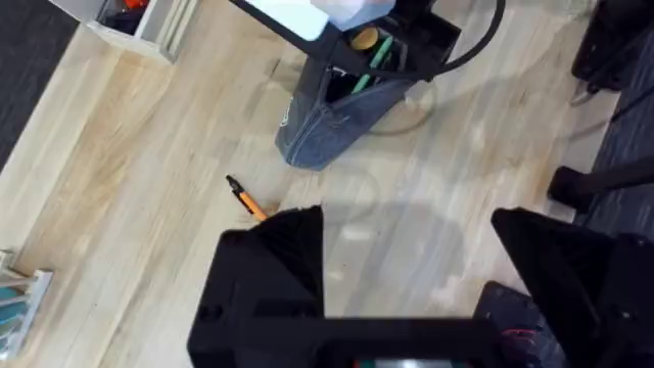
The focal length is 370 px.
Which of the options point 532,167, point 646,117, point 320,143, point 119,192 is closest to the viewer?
point 320,143

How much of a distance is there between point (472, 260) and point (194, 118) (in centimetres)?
42.9

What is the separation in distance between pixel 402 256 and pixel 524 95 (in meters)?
0.274

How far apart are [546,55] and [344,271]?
1.319 feet

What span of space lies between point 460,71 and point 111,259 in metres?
0.551

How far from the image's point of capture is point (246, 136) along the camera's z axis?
527mm

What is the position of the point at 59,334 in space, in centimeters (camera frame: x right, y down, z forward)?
(-36.4, 20.2, 51.2)

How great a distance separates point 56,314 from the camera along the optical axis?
1.692 feet

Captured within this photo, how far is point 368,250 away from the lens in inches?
19.43

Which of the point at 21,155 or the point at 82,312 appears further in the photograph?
the point at 21,155

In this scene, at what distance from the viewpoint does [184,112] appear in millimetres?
539

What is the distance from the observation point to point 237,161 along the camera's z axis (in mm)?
524

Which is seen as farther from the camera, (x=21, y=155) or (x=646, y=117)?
(x=646, y=117)

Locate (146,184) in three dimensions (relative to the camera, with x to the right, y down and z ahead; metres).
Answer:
(-0.253, -0.005, 0.530)

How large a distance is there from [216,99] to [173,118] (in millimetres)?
68

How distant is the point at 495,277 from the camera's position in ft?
1.563

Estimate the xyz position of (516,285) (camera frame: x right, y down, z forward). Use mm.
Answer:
(244, 124, 473)

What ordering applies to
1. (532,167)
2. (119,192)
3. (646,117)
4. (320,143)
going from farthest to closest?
(646,117) > (119,192) > (532,167) > (320,143)

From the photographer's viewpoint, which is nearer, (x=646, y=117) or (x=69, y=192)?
(x=69, y=192)

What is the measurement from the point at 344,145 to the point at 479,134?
0.600 feet

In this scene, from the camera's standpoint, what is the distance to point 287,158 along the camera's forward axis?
46.0 centimetres

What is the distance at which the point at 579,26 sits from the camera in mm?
511

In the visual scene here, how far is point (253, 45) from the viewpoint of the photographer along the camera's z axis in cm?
54.4
